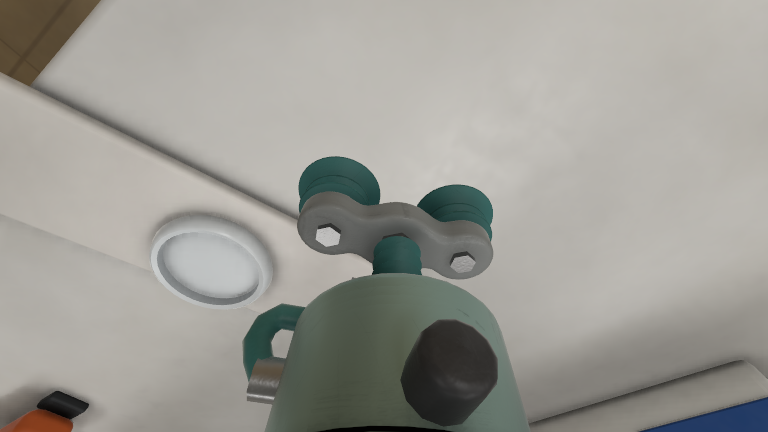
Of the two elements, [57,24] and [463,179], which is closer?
[463,179]

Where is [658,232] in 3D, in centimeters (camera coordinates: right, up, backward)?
(33.1, -2.0, -39.2)

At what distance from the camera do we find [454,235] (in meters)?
0.111

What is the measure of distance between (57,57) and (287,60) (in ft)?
0.650

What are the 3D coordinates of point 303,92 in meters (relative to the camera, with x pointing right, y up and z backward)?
(-0.074, 0.113, -0.297)

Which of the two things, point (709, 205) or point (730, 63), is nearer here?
point (730, 63)

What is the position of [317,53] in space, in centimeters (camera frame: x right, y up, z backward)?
(-5.7, 14.0, -28.0)

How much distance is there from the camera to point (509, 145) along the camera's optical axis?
328 mm

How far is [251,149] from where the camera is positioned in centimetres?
32.6

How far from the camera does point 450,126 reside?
1.039 ft

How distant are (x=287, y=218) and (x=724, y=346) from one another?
701 millimetres

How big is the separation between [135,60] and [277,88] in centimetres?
12.0

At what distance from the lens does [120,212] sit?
1.125 ft

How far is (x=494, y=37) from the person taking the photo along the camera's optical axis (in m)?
0.275

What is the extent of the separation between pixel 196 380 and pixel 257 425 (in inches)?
6.81

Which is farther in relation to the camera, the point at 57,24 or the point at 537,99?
the point at 57,24

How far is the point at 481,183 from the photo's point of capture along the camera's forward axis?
352mm

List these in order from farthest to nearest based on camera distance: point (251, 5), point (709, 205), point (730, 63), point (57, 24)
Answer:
1. point (57, 24)
2. point (709, 205)
3. point (730, 63)
4. point (251, 5)

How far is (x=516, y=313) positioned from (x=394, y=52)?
0.384m

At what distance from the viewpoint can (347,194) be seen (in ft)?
0.373

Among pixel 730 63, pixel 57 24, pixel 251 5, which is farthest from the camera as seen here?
pixel 57 24

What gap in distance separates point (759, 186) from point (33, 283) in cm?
87.9

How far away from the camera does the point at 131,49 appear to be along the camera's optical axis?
27.6cm
